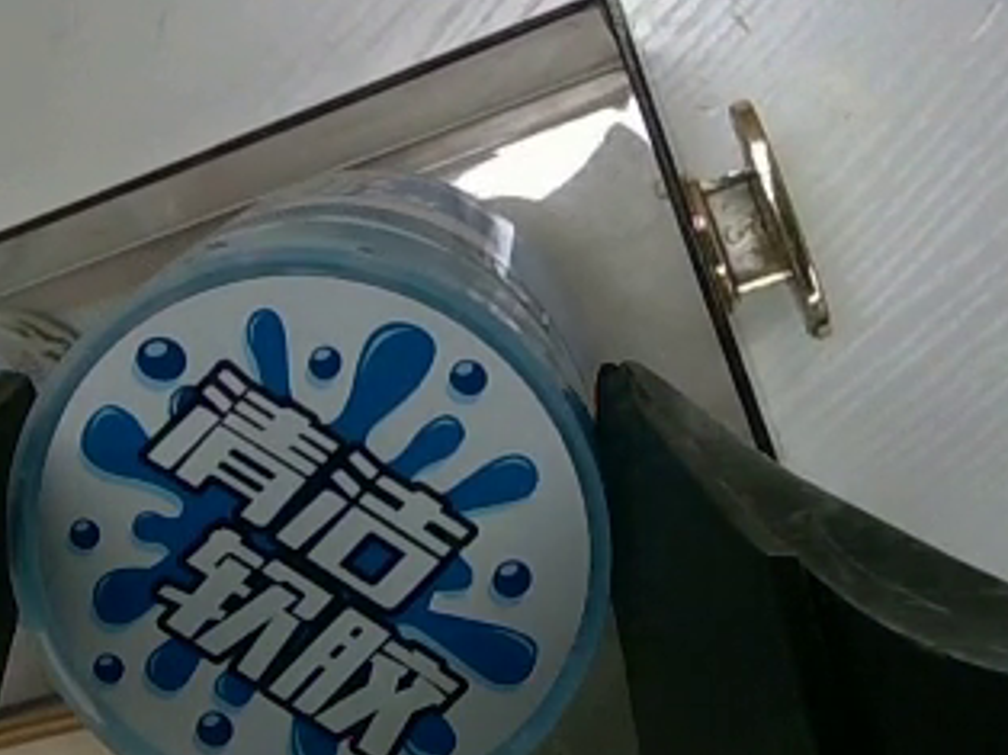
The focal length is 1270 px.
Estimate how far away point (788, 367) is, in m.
0.232
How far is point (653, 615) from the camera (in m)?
0.116
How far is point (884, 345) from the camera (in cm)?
22.8
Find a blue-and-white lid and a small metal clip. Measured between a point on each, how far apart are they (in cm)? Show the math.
Blue-and-white lid: pixel (309, 512), depth ~ 12.3 cm
Small metal clip: pixel (746, 213), depth ~ 23.1 cm
Difference in the image plane ~ 8.1 cm
Depth difference = 23.1 - 12.3 = 10.8 cm
Distance = sqrt(difference in the image plane**2 + depth difference**2) = sqrt(8.1**2 + 10.8**2) = 13.5 cm
